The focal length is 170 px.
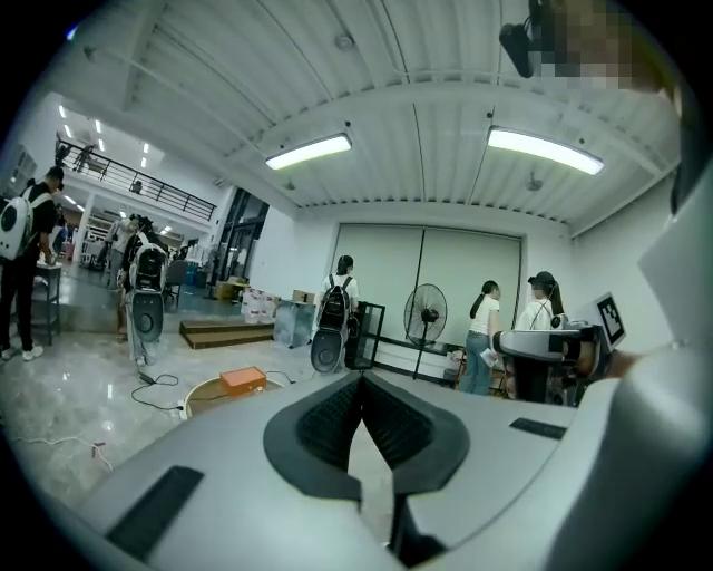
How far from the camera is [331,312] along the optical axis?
5.578 feet

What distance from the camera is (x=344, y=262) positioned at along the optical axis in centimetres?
185.9

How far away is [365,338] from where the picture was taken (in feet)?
8.68

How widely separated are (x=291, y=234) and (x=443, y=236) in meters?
3.39

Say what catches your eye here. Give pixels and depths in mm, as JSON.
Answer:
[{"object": "orange box", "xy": [243, 379], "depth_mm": 795}]

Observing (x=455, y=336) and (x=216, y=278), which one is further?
(x=216, y=278)

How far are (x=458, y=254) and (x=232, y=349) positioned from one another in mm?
3943

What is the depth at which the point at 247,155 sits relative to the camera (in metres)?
1.97

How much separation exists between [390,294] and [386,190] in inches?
71.74

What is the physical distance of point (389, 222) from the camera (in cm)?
306.7

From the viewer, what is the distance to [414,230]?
9.775ft

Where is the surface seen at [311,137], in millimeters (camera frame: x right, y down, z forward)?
(-582, -1868, 1670)

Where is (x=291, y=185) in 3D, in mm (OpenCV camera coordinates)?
(-1023, -1554, 2274)

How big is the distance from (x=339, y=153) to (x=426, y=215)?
5.649 ft

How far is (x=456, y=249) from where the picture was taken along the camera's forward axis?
267.0 centimetres

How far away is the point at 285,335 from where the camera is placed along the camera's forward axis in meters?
2.84

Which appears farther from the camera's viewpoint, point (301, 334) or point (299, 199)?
point (299, 199)

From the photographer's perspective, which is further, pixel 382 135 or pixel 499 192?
pixel 499 192
